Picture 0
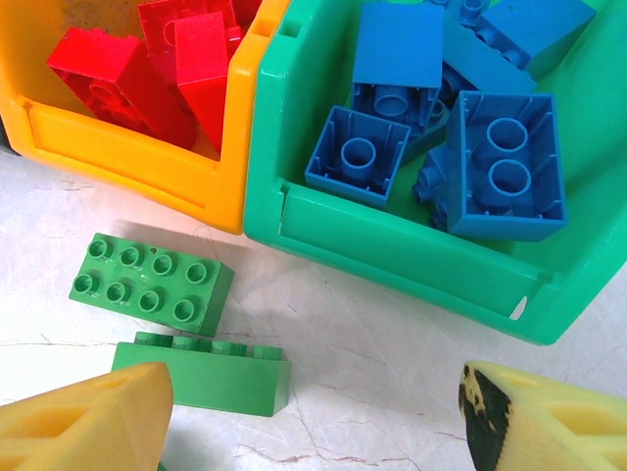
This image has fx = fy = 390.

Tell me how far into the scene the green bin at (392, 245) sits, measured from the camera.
Roughly 13.6 cm.

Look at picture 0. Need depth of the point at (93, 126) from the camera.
Roughly 16.0 cm.

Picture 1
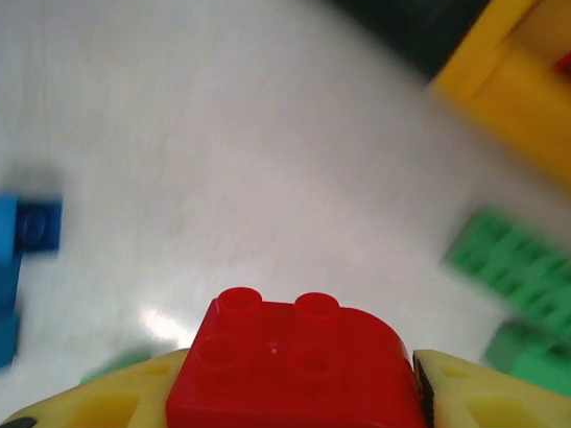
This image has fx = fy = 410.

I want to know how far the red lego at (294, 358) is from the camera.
Roughly 7.1 cm.

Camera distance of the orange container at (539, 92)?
Roughly 14.1 cm.

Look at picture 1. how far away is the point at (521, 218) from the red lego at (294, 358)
Roughly 15.7 cm.

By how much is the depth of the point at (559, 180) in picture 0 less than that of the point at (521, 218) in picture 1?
6.4 cm.

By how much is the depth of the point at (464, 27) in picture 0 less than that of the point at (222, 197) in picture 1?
4.2 cm.

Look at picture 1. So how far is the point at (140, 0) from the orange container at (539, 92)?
Roughly 19.8 cm.

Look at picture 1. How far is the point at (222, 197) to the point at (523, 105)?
Roughly 13.9 cm.

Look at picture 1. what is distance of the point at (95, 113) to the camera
Roughly 22.6 cm.

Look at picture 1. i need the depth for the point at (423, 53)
Roughly 15.7 cm.

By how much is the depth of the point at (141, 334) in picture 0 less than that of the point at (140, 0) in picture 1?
7.0 cm.

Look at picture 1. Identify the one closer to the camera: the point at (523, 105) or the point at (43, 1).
The point at (523, 105).

